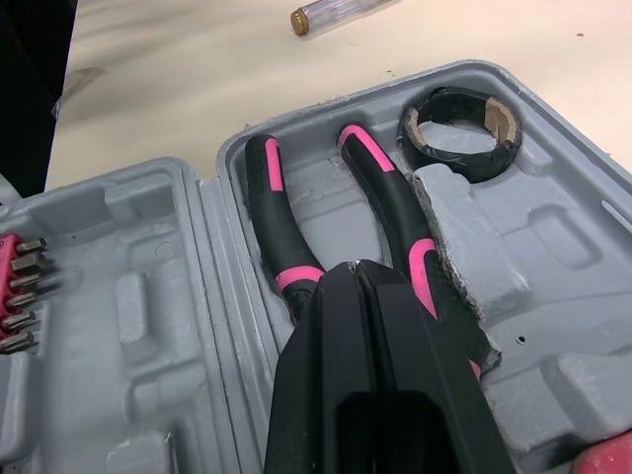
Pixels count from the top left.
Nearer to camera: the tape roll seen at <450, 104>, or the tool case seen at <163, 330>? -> tool case
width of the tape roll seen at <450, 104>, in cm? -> 4.3
